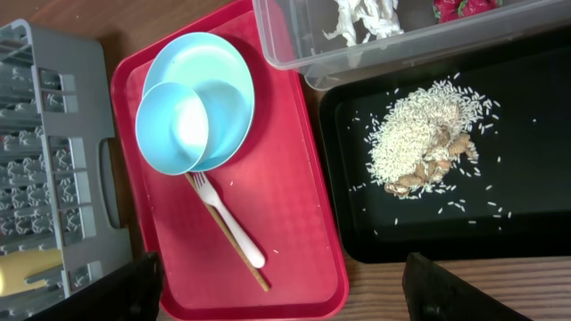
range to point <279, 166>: 14.5 inches
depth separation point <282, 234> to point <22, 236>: 6.5 inches
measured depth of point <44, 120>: 15.3 inches
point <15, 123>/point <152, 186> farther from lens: Point <15, 123>
